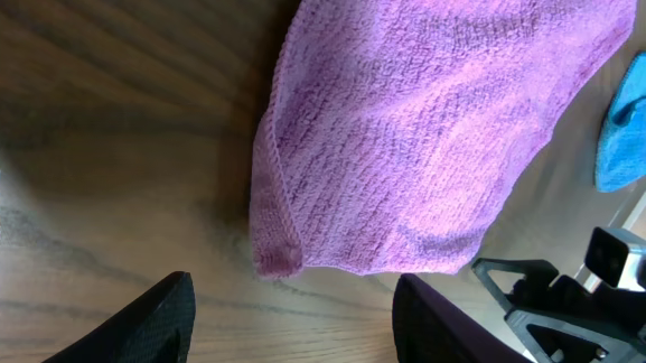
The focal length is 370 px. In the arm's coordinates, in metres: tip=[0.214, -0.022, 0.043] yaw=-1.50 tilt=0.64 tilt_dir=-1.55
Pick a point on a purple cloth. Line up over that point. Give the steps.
Purple cloth: pixel (442, 54)
Going straight down, the gripper lands at: (194, 191)
Error right in the image ~ 0.124 m
Error up in the image ~ 0.039 m
Image right, in the arm's axes = (cos(yaw), sin(yaw)) = (cos(-1.50), sin(-1.50)) = (0.071, -0.997)
Image up, in the arm's axes = (-sin(yaw), cos(yaw)) = (0.997, 0.071)
Move = error right * image right + error up * image up = 0.124 * (0.071, -0.997) + 0.039 * (0.997, 0.071) = (0.048, -0.121) m
Goal = tip + move = (0.214, -0.022) + (0.048, -0.121) = (0.262, -0.143) m
Distance to move = sqrt(0.048**2 + (-0.121)**2) = 0.130 m
Lined up to begin with (within 0.02 m)? 0.130 >= 0.02, so no
